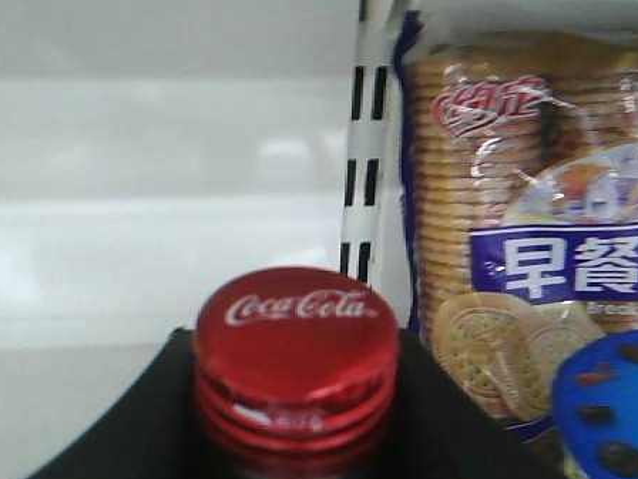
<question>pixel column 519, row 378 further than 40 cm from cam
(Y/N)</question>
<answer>N</answer>
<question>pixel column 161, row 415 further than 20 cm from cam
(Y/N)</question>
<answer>N</answer>
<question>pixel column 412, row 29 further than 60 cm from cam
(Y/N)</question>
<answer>N</answer>
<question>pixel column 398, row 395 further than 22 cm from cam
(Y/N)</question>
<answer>N</answer>
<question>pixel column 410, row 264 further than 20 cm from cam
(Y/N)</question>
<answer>Y</answer>
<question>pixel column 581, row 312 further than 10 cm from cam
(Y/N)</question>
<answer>Y</answer>
